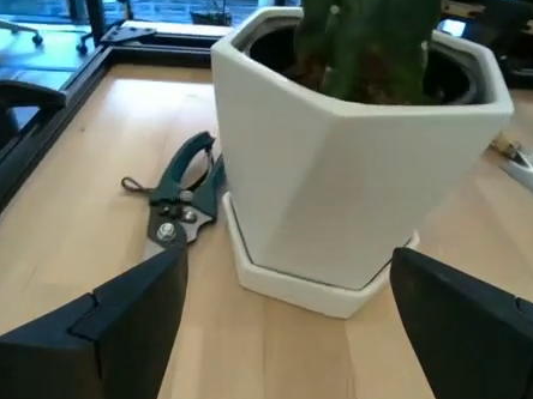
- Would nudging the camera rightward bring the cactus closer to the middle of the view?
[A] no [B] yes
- B
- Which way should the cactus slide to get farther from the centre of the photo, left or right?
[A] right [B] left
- A
